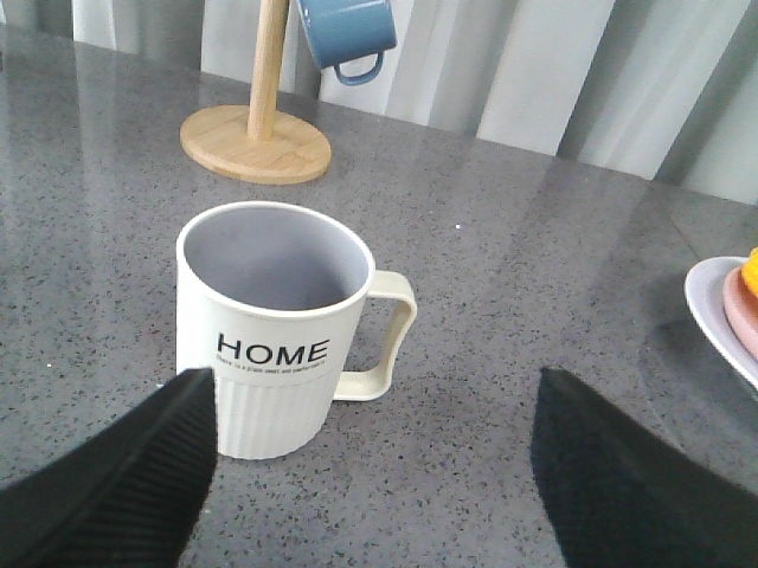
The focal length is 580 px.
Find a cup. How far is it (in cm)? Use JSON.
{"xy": [274, 343], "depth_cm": 22.2}
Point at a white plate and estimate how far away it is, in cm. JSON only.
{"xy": [717, 308], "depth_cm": 41.6}
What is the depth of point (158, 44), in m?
0.65
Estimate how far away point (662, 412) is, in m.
0.36
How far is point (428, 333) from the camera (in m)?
0.37
